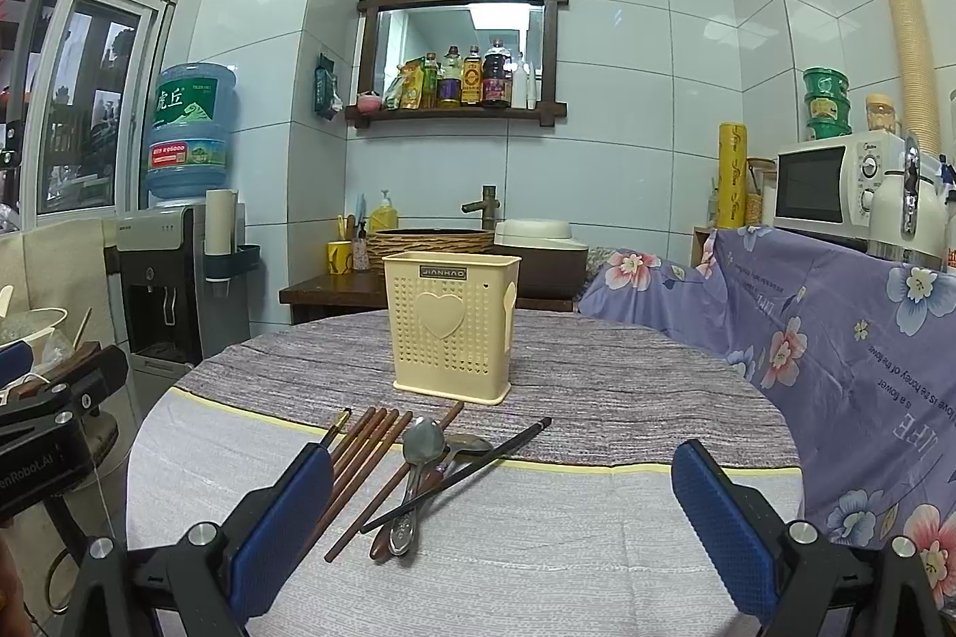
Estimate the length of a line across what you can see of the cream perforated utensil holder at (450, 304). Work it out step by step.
True size: about 13.8 cm
Edges: (390, 322), (512, 331)
Size in pixels = sqrt((512 - 390)^2 + (331 - 322)^2) = 122 px
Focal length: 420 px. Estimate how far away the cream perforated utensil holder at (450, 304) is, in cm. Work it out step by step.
Depth = focal length * true size / size in pixels = 420 * 13.8 / 122 = 47.5 cm
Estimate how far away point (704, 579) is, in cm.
20.7
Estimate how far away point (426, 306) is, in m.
0.45
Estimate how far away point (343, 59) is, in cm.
121.0
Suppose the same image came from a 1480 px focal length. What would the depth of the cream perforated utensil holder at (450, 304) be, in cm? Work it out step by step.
Depth = focal length * true size / size in pixels = 1480 * 13.8 / 122 = 167.4 cm
